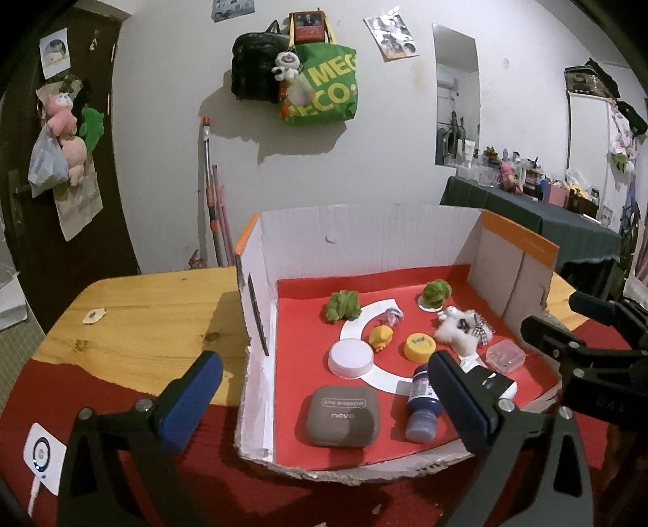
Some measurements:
Give the pixel coordinates of the grey eye-shadow case. [342, 416]
is there a yellow duck toy here yep
Compare the depth of the point at [203, 392] and the wooden table at [154, 316]. Which is farther? the wooden table at [154, 316]
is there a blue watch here nope
